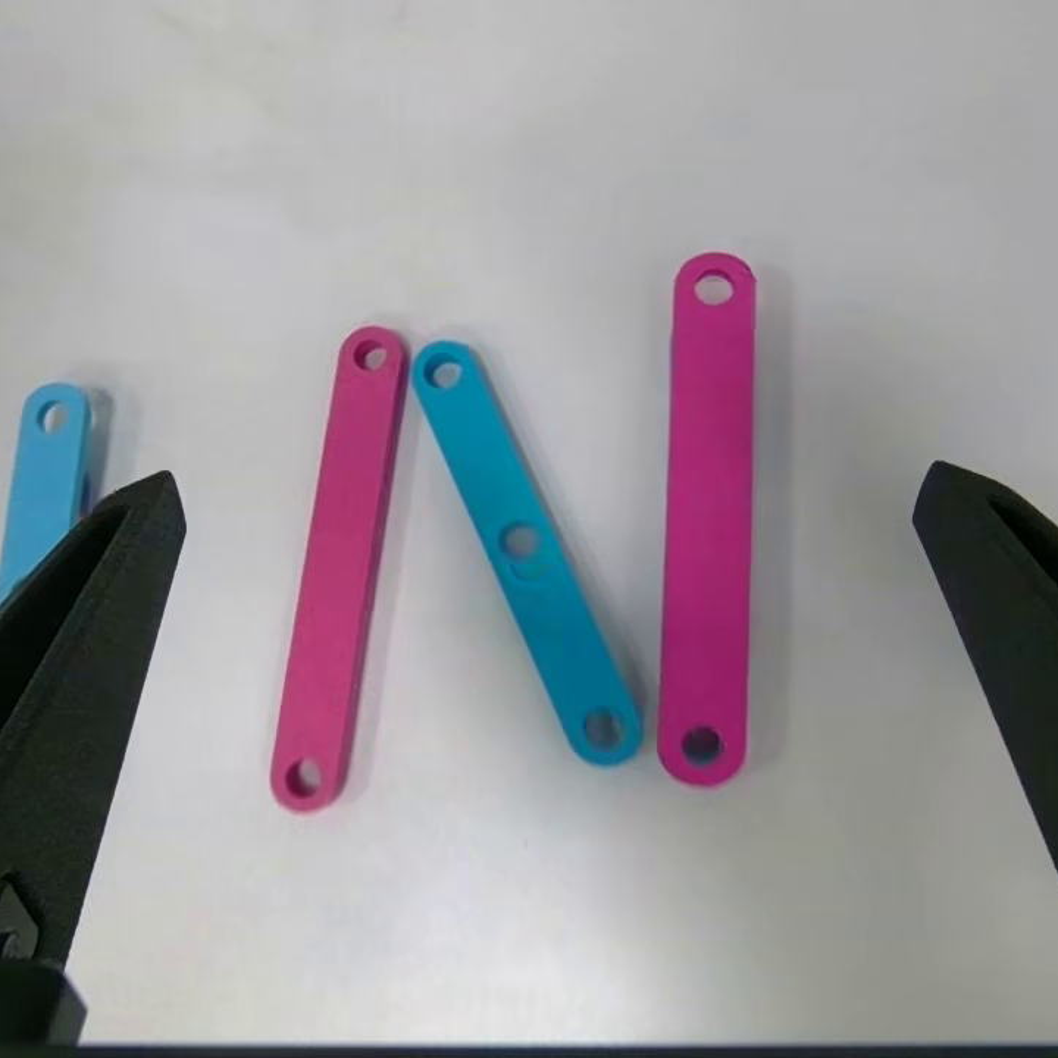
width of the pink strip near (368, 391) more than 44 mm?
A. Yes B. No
B. No
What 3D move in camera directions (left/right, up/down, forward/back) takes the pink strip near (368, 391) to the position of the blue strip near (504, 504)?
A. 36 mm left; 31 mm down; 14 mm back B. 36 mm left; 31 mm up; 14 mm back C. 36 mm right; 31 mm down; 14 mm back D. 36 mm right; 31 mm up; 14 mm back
C. 36 mm right; 31 mm down; 14 mm back
